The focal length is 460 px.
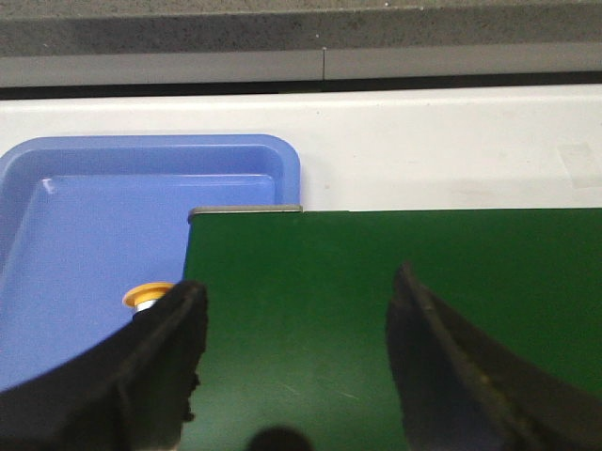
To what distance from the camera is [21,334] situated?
0.35 meters

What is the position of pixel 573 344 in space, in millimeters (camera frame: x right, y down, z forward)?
(154, 79, 264)

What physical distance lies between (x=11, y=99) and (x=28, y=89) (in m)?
0.02

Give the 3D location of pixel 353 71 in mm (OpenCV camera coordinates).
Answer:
(50, -130, 452)

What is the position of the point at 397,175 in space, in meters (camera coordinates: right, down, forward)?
(0.085, -0.026, 0.411)

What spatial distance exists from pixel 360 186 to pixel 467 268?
13.8 cm

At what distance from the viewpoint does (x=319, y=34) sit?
0.41 metres

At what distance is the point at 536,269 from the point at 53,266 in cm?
35.7

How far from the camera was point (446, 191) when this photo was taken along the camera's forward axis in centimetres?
40.0

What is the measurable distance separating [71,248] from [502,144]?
38.7 centimetres

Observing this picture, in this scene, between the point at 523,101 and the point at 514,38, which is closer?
the point at 514,38

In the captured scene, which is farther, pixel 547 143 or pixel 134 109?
pixel 134 109

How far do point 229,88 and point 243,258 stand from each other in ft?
0.78

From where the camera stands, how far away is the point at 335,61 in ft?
1.44

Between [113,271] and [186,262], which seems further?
[113,271]

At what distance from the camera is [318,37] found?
16.16 inches

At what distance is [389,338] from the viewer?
0.12m

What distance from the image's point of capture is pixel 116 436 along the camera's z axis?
7.2cm

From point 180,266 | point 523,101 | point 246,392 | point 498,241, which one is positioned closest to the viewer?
point 246,392

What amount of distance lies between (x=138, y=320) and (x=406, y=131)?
0.38 meters

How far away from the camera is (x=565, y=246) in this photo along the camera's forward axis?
296 millimetres

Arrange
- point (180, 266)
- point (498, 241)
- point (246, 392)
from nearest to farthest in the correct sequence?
1. point (246, 392)
2. point (498, 241)
3. point (180, 266)

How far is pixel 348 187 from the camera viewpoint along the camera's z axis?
407mm
